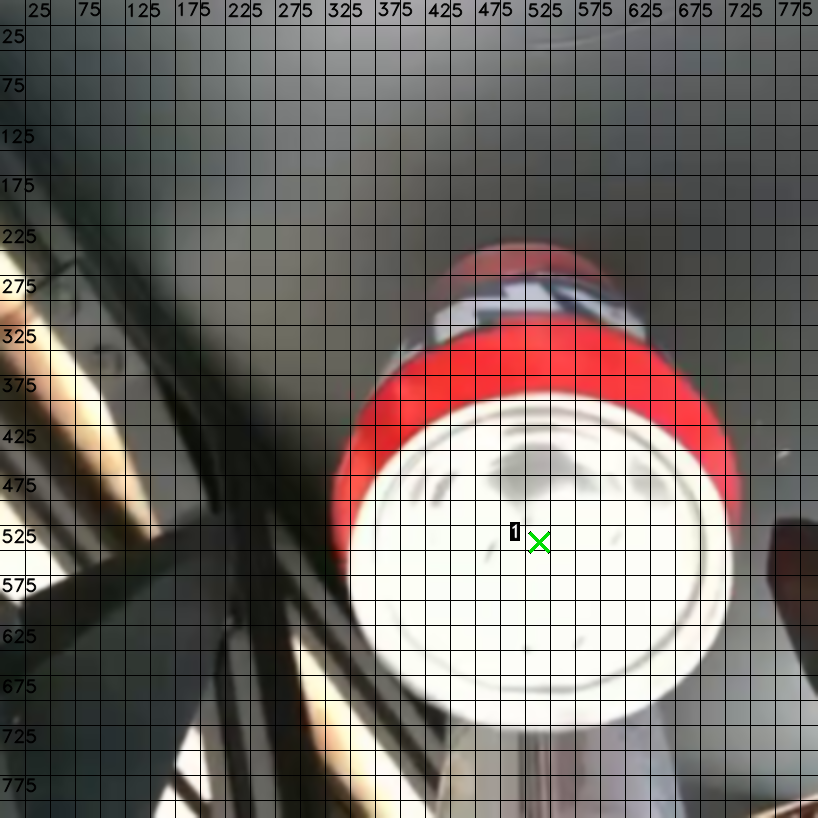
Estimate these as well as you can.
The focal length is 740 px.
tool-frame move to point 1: 0.5 cm to the right; 0.2 cm up; 0.3 cm back
